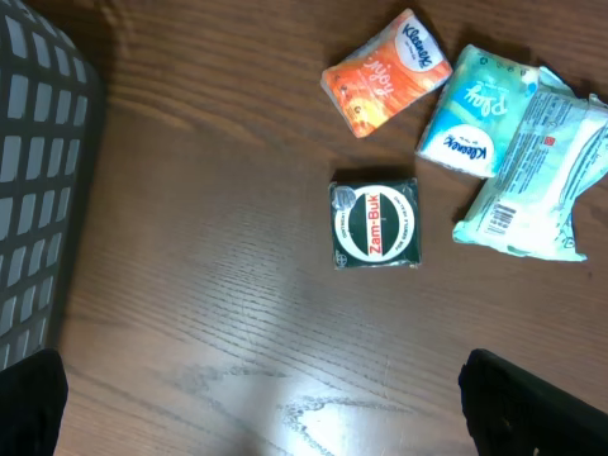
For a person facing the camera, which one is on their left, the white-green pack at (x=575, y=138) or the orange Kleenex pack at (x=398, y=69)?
the white-green pack
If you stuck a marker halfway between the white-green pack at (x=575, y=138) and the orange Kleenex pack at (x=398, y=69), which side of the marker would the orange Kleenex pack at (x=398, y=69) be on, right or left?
left
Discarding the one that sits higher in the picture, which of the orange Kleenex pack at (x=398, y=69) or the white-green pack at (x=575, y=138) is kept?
the white-green pack
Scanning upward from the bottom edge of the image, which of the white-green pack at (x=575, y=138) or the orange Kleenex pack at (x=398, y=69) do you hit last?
the orange Kleenex pack
